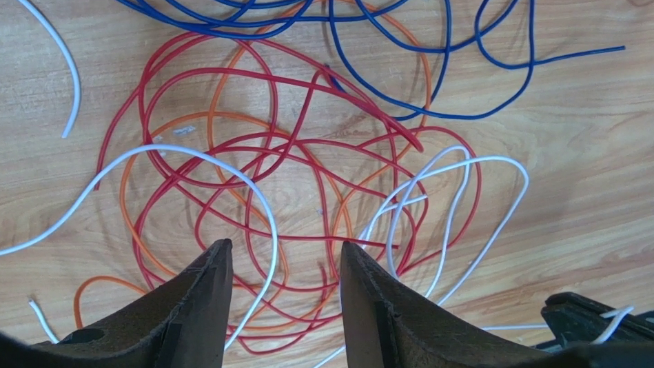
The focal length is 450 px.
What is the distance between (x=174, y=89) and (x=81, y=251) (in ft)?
0.278

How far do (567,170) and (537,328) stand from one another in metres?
0.139

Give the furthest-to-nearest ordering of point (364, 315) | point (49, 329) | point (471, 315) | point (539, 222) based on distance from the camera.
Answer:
point (471, 315)
point (539, 222)
point (49, 329)
point (364, 315)

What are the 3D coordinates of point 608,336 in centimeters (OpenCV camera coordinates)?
(11.9, 6.5, 19.8)

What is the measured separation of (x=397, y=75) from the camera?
0.675 feet

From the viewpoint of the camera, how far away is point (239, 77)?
0.591ft

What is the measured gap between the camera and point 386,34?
18.3 centimetres

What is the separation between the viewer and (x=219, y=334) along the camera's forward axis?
0.110 meters

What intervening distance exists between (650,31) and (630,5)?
0.080 ft

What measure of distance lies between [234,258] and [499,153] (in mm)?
153

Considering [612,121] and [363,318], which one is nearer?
[363,318]

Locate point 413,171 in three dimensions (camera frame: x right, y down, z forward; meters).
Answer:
(0.044, -0.006, 0.235)

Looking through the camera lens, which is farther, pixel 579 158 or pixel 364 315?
pixel 579 158

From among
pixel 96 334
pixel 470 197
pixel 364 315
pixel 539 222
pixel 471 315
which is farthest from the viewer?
pixel 471 315

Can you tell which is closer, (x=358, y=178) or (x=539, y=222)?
(x=358, y=178)

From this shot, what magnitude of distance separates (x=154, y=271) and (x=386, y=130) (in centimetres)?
13.0

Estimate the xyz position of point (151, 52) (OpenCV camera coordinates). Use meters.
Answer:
(-0.066, -0.049, 0.163)

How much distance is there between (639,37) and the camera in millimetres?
249

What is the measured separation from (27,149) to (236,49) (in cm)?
8.9

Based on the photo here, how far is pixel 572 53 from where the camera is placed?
22.5cm

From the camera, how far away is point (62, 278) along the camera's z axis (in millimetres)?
191

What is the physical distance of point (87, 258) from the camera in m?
0.191

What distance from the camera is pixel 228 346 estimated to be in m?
0.242
